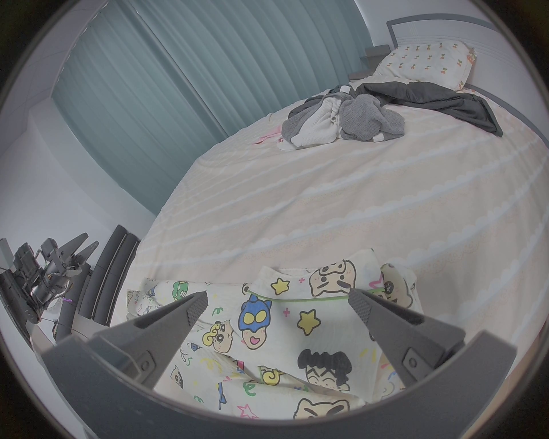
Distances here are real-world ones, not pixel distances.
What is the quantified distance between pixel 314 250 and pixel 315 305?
78mm

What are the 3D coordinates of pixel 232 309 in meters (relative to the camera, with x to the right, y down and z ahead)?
(-0.056, 0.122, 0.178)

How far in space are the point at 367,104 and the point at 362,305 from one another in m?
0.36

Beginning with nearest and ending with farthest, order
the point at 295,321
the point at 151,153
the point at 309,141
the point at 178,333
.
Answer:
1. the point at 178,333
2. the point at 295,321
3. the point at 309,141
4. the point at 151,153

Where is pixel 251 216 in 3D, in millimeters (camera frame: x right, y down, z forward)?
(-45, -7, 297)

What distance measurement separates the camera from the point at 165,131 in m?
1.16

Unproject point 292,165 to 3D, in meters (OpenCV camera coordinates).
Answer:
(0.044, -0.129, 0.340)

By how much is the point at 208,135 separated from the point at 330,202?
151.7cm

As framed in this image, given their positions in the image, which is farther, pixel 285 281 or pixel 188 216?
pixel 188 216

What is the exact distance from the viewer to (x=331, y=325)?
0.10m

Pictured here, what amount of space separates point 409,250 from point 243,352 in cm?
21.1

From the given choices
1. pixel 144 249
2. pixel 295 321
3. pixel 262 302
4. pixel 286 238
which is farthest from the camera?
pixel 144 249

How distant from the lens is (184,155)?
1388 millimetres

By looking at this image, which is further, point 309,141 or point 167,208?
point 167,208

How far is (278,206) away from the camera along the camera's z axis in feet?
0.90

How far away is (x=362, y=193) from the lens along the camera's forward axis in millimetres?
202

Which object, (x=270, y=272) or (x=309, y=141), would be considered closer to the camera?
(x=270, y=272)

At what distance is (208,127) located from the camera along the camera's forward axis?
121.7 cm

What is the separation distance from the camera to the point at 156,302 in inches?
9.22

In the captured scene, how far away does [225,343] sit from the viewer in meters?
0.13

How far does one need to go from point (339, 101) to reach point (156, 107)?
1.67 metres

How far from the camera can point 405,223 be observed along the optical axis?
147mm

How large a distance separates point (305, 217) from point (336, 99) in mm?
315
